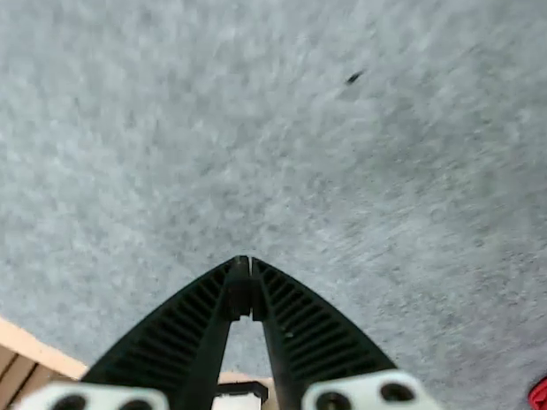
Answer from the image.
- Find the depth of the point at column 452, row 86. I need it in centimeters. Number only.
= 13.5
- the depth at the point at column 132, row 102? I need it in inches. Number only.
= 5.2
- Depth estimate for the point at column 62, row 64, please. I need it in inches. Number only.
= 4.9
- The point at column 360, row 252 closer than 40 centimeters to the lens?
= Yes
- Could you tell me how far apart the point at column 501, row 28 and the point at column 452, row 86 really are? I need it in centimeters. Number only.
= 2.1
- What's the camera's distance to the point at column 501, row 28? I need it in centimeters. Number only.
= 12.4
